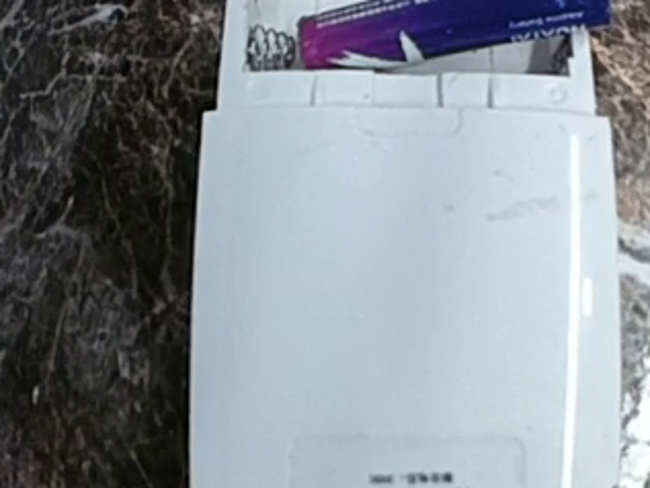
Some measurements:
distance pixel (x=464, y=245) and pixel (x=271, y=308)
(A) 4.7 cm (B) 1.3 cm (C) 2.5 cm (D) 9.1 cm
(C)

how far pixel (x=546, y=197) from pixel (x=486, y=181)
0.8 cm

Find the distance between pixel (x=486, y=181) and the camera.
(A) 8.6 cm (B) 5.5 cm (C) 3.6 cm
(A)

Camera-to-pixel (x=148, y=263) range?
(A) 10.6 cm (B) 6.4 cm
(A)

